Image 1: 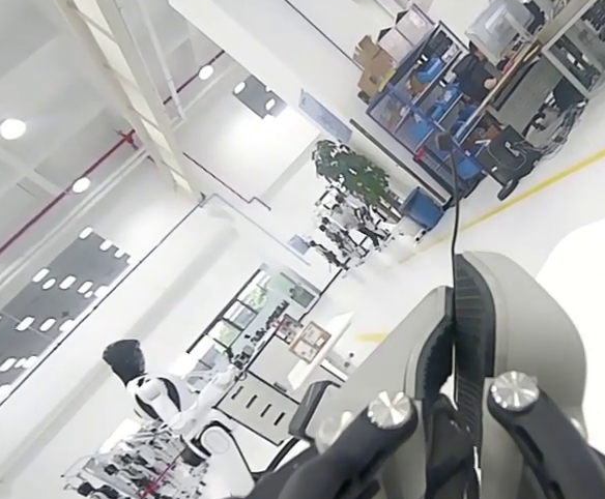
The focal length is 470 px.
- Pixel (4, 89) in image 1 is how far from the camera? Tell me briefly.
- Looks like 6.34 m.
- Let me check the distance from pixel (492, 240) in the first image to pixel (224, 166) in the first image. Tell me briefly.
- Somewhere around 4.94 m.
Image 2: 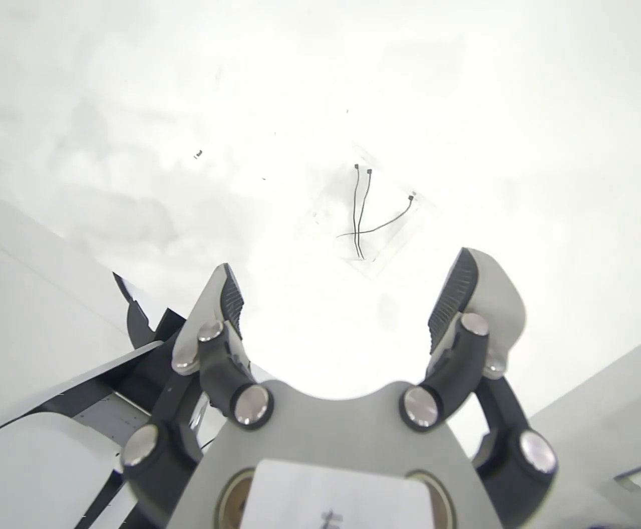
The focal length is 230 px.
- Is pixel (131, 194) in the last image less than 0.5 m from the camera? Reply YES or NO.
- YES.
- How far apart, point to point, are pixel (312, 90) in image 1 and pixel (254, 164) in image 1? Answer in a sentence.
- They're about 2.61 m apart.
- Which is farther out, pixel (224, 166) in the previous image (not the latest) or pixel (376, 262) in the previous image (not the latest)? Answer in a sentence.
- Pixel (224, 166) in the previous image (not the latest), it's more distant.
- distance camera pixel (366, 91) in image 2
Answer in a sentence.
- It's 0.21 m away.
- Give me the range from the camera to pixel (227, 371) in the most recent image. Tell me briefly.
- Close to 0.07 m.
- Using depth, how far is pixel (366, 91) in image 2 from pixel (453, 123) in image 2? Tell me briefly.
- Estimated: 0.09 m.
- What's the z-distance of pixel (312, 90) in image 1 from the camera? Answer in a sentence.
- It's roughly 5.07 m from the lens.
